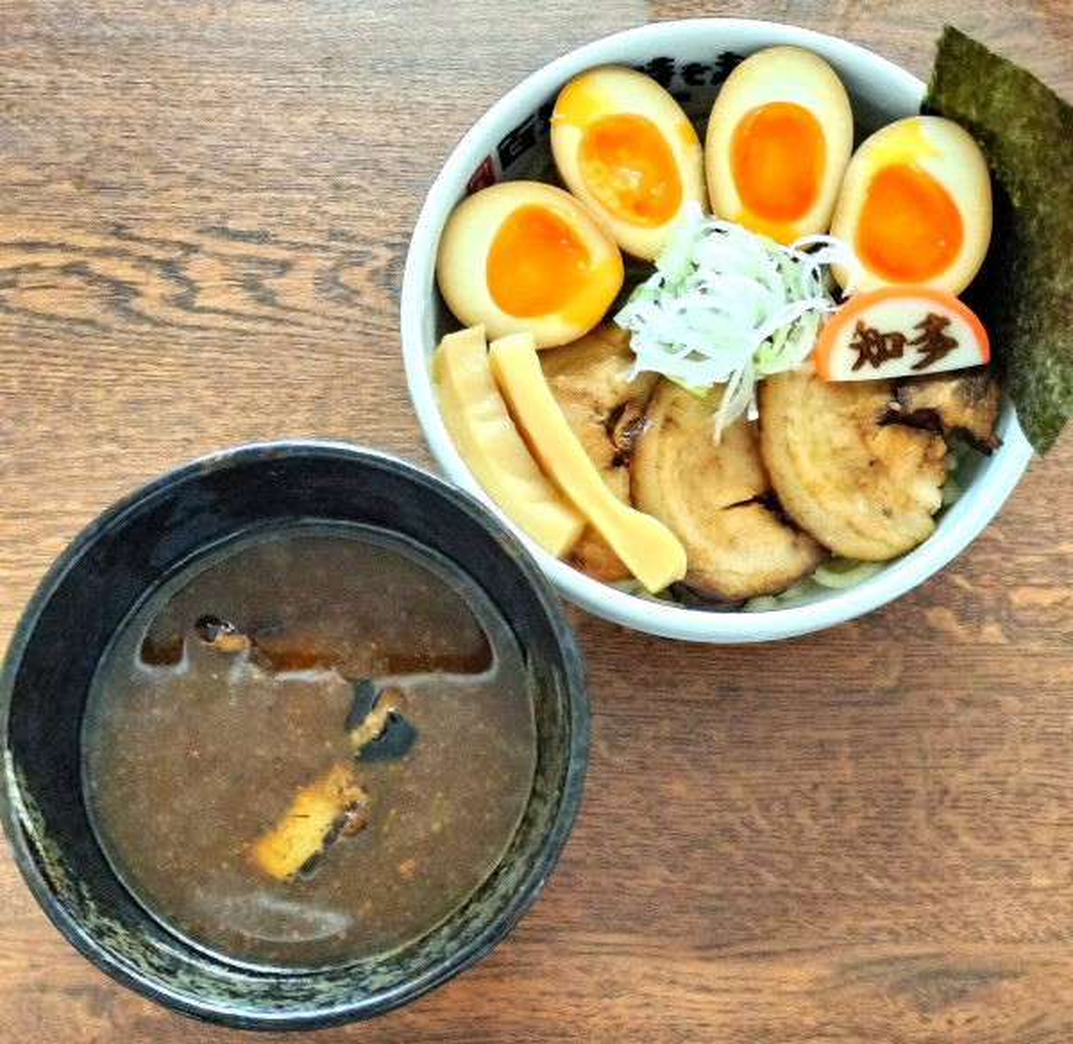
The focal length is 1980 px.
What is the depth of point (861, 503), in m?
0.570
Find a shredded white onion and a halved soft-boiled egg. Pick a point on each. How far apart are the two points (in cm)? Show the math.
Shredded white onion: pixel (732, 308), depth ≈ 57.7 cm
Halved soft-boiled egg: pixel (778, 143), depth ≈ 57.4 cm
Difference across the image ≈ 4.9 cm
Depth difference = 57.7 - 57.4 = 0.3 cm
Distance = √(difference across the image² + depth difference²) = √(4.9² + 0.3²) = 4.9 cm
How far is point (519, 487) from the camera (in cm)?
56.1
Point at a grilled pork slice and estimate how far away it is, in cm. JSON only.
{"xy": [599, 422], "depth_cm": 58.1}
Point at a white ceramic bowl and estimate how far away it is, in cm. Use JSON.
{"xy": [532, 158], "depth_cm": 59.2}
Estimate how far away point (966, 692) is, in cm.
61.6
